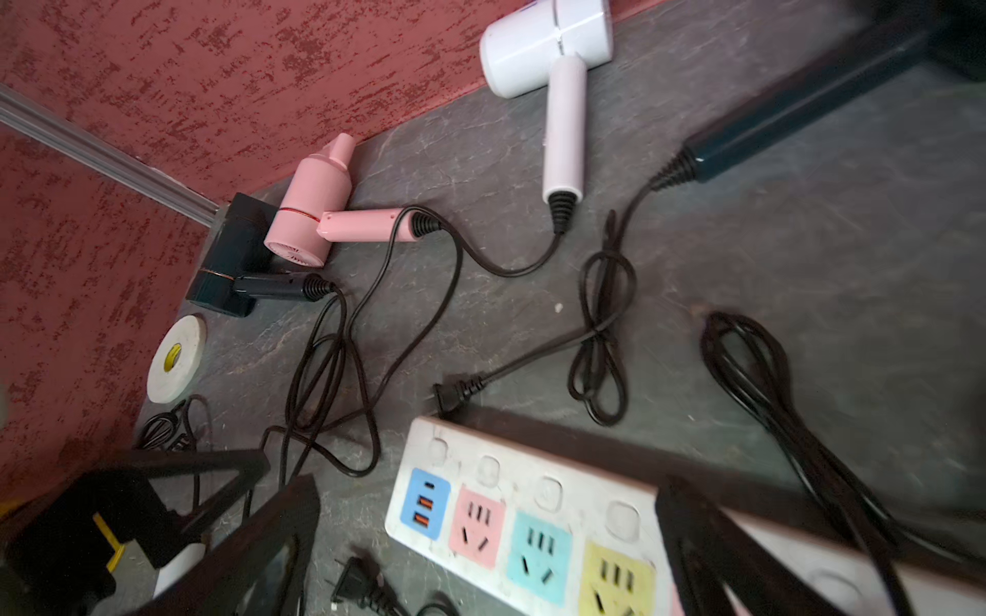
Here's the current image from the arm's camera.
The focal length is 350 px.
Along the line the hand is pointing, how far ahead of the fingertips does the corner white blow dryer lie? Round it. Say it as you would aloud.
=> thirty-one centimetres
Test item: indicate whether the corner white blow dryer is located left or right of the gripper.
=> right
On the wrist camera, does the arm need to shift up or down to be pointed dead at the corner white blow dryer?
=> up
